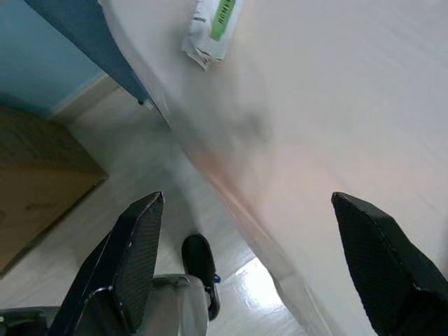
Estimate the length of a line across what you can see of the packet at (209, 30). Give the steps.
True size ≈ 4.3 cm
Edge pixels: (190, 24), (231, 37)
Apparent size = √((231 - 190)² + (37 - 24)²) = 43 px
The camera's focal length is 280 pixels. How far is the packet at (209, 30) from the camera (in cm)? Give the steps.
Distance = focal length · true size / apparent size = 280 · 4.3 / 43 = 28.0 cm
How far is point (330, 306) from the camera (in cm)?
23.2
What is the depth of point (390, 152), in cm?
24.9
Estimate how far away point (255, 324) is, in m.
0.637
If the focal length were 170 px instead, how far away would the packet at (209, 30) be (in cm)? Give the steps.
Distance = focal length · true size / apparent size = 170 · 4.3 / 43 = 17.0 cm
